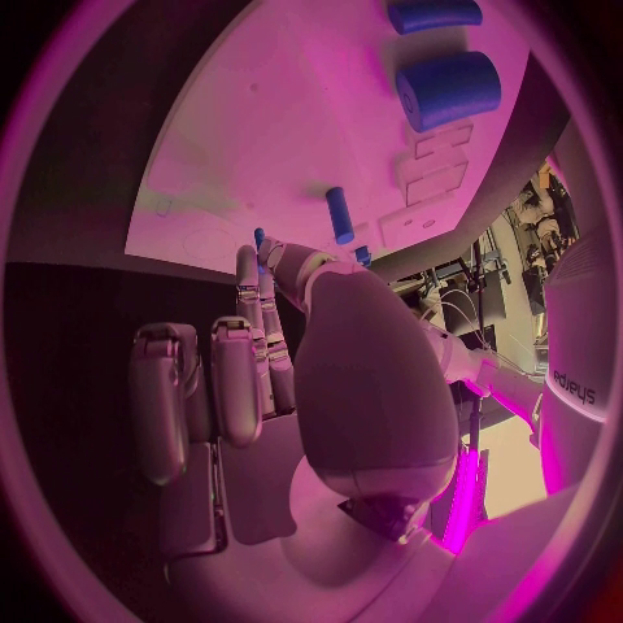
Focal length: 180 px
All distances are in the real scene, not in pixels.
point 383,166 ↔ point 274,178 distance:
9.9 cm
point 232,218 ↔ point 430,151 distance:
18.6 cm
point 183,240 ↔ point 404,138 distance:
22.6 cm
